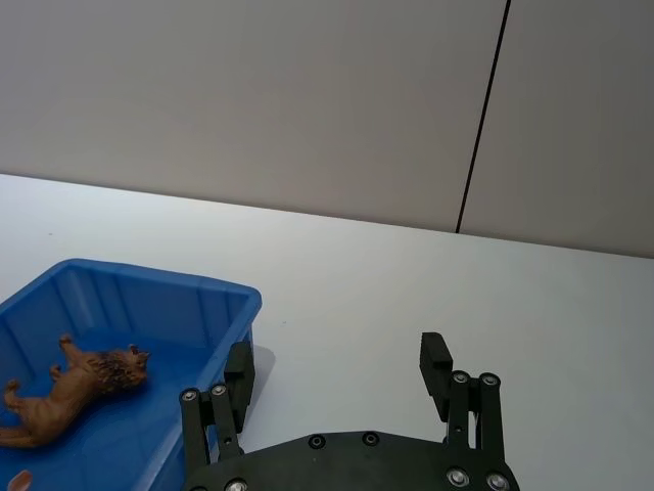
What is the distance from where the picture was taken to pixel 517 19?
0.404 m

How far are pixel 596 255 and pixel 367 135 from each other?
1.036 ft

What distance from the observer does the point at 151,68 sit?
0.509 meters

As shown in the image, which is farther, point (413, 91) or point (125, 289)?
point (413, 91)

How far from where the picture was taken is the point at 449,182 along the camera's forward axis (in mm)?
507

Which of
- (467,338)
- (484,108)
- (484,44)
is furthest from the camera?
(484,108)

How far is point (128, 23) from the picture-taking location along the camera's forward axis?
0.489 metres

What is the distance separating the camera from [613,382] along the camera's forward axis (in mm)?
336

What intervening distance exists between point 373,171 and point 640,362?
340mm

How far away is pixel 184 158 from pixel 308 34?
0.241 metres

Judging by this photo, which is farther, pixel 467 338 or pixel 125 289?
pixel 467 338

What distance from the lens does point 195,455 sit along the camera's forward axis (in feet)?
0.409

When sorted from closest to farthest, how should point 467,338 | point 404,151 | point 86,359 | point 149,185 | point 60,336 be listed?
point 86,359
point 60,336
point 467,338
point 404,151
point 149,185

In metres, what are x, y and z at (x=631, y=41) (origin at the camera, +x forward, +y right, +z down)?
(0.389, 0.298, -0.199)

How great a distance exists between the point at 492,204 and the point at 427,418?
307 millimetres

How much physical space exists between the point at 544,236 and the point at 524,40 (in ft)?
0.782

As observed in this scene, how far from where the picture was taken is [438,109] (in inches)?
18.33

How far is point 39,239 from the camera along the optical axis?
1.595ft

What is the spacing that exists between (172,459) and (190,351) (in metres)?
0.147

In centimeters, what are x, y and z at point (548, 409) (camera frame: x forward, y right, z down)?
(31.1, 17.4, 12.8)

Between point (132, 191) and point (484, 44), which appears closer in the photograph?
point (484, 44)

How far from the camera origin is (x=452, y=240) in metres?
0.510

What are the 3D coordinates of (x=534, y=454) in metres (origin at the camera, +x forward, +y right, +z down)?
(0.281, 0.148, 0.147)
